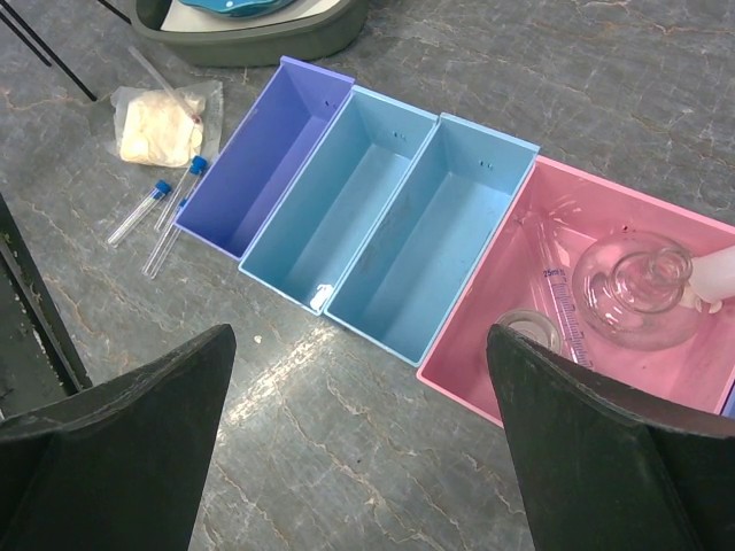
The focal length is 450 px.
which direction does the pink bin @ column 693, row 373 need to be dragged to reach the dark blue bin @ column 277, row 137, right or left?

Left.

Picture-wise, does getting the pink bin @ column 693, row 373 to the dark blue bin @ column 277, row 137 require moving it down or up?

Up.

